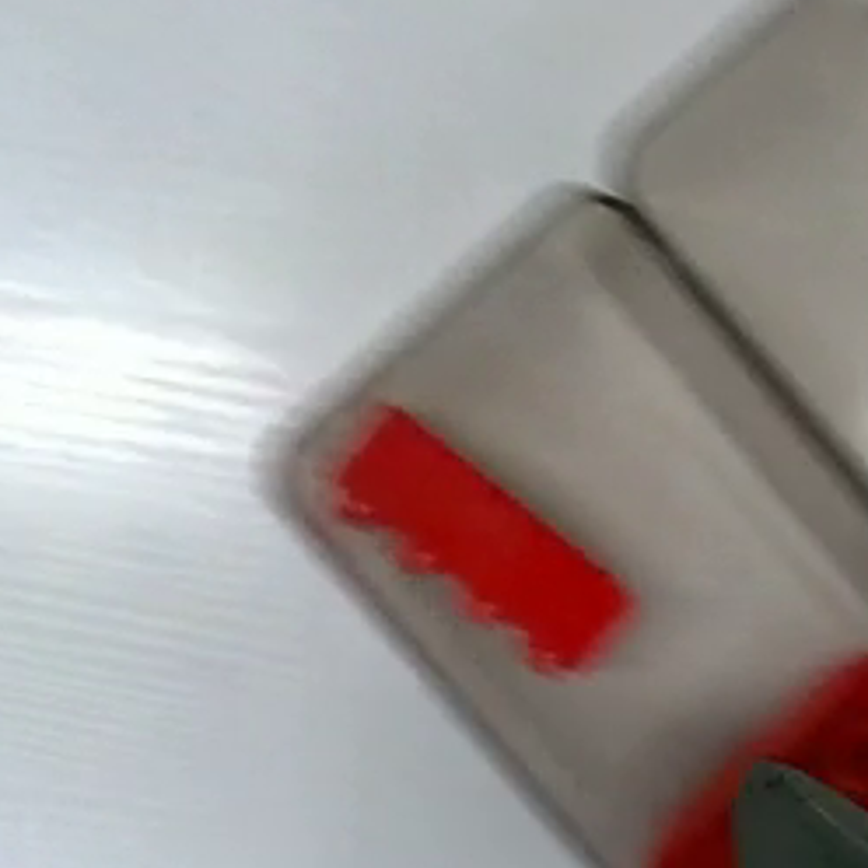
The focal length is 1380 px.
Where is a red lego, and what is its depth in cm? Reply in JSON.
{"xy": [519, 575], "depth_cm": 26.5}
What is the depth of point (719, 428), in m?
0.294
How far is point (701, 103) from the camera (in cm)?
28.7
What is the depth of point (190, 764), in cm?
30.9
